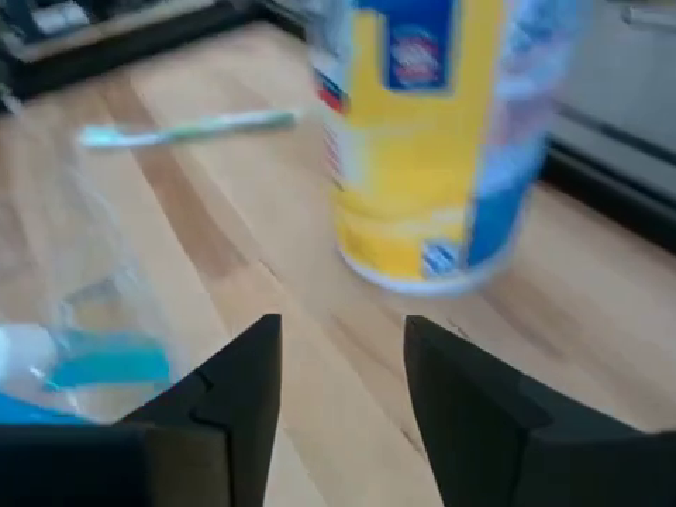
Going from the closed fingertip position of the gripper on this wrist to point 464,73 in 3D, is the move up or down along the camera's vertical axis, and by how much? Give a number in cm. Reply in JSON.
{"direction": "up", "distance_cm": 8.2}

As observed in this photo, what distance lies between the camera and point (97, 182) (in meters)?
0.36

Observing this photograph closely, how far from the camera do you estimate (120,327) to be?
25.5cm

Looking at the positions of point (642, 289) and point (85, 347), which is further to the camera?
point (642, 289)

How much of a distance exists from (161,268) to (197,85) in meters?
0.26

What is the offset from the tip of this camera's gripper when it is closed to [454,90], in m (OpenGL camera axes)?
(0.040, 0.077, -0.059)

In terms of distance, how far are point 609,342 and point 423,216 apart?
111 millimetres

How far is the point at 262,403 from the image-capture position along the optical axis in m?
0.08

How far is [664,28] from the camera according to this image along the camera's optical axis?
1.498ft

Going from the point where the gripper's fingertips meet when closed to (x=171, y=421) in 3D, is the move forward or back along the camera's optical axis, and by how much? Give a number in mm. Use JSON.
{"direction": "back", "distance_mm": 53}

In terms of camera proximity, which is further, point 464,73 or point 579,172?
point 579,172

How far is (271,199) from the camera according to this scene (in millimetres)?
326

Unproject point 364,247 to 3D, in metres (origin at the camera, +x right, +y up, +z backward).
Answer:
(0.013, 0.003, -0.243)

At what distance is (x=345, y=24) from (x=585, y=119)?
270mm

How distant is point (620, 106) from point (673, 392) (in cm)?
24.7

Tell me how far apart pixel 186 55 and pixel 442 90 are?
451 millimetres

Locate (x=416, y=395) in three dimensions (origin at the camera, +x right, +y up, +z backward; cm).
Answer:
(1.6, -3.0, -9.7)

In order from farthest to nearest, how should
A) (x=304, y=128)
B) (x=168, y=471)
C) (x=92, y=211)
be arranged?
(x=304, y=128) → (x=92, y=211) → (x=168, y=471)

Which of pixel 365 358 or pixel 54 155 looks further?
pixel 54 155

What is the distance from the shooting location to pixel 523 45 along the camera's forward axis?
162mm

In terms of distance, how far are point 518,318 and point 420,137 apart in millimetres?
116

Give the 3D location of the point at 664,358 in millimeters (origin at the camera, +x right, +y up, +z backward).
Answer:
(151, -49, -223)

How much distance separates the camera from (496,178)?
0.674 ft

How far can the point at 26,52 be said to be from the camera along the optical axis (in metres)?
0.53

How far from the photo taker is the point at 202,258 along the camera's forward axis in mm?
289

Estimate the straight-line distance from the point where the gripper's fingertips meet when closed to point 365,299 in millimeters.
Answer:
149

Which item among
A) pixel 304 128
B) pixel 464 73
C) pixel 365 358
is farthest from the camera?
pixel 304 128
